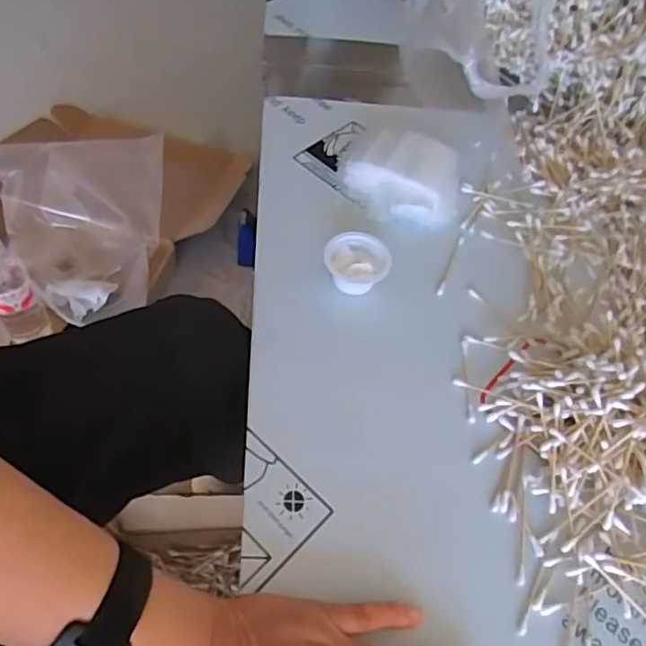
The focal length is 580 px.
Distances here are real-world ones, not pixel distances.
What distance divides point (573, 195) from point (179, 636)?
0.49 metres

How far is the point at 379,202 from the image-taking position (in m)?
0.53

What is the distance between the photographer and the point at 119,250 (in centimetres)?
99.2

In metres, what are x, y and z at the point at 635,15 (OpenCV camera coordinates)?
(0.307, -0.302, 0.567)

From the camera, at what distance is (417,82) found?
63.8cm

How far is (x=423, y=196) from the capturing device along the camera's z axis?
51.8cm

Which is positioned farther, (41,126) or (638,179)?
(41,126)

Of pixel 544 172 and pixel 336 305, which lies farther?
pixel 544 172

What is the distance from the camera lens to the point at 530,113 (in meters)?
0.64

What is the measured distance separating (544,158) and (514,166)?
0.098 feet

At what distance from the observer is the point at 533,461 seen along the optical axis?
415 mm

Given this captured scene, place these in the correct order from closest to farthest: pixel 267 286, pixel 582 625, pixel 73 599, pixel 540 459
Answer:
pixel 73 599
pixel 582 625
pixel 540 459
pixel 267 286

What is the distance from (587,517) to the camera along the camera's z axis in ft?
1.29

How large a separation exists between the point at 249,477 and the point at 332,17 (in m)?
0.58

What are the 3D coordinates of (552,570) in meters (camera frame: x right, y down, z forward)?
(0.148, 0.160, 0.379)

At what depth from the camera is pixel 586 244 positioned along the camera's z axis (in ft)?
1.74

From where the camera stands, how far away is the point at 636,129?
0.61 metres

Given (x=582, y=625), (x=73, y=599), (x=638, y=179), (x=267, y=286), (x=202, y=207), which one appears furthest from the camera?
(x=202, y=207)

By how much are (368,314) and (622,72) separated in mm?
372

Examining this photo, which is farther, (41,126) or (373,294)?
(41,126)

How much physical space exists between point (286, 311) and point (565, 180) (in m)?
0.30

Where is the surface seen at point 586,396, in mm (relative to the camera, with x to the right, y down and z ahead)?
(183, 51, 406)

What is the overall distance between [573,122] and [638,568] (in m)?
0.44
